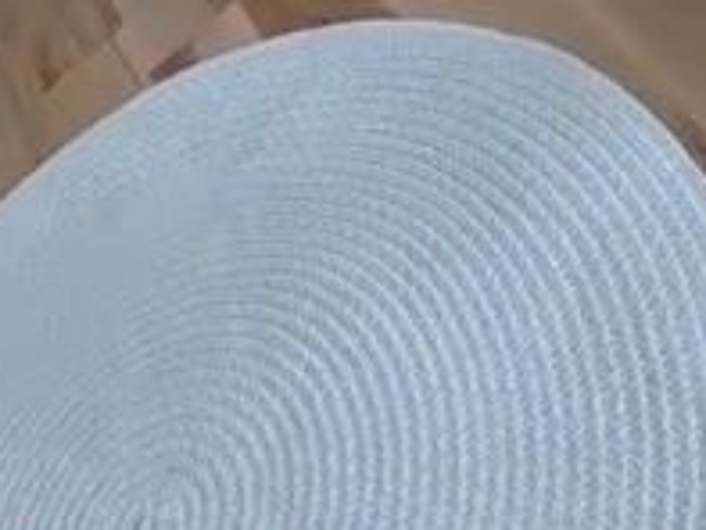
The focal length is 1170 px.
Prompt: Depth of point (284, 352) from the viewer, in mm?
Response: around 345 mm

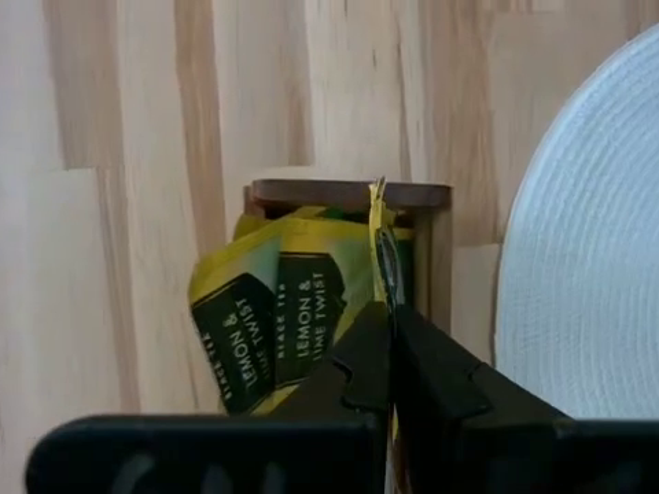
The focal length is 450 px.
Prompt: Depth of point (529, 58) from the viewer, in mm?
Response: around 224 mm

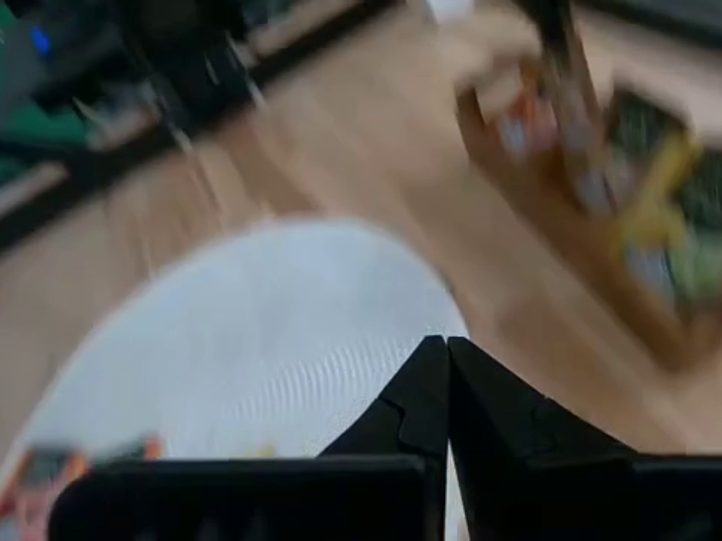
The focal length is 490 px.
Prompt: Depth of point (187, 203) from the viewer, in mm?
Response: around 529 mm

